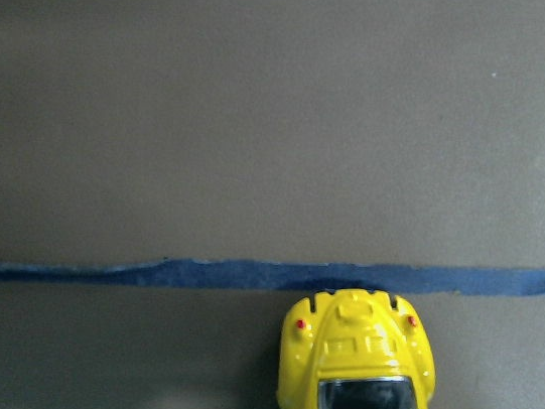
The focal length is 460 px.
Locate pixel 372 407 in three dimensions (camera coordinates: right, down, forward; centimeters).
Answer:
(2.6, 5.3, 12.2)

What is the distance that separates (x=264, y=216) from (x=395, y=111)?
0.06 m

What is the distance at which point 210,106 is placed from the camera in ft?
0.49

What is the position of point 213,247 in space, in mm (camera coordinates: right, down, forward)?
(-20, 14, 156)

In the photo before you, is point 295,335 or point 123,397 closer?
point 295,335

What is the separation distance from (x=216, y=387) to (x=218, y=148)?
0.08 m

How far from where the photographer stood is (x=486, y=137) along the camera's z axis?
15.2 centimetres

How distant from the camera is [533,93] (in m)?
0.15

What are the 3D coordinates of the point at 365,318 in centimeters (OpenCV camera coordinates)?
(2.7, 3.3, 13.3)

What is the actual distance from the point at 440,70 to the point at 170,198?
0.10 metres

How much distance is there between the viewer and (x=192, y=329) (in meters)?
0.16

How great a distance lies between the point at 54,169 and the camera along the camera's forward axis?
6.02 inches

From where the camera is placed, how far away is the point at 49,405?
165mm

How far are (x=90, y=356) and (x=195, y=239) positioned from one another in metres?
0.06

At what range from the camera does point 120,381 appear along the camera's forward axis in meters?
0.16

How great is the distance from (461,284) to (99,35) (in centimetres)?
14.5

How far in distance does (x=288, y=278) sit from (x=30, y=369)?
0.10 meters

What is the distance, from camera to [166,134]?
15.1cm

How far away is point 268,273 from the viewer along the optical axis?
15.8 centimetres

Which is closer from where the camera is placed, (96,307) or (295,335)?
(295,335)
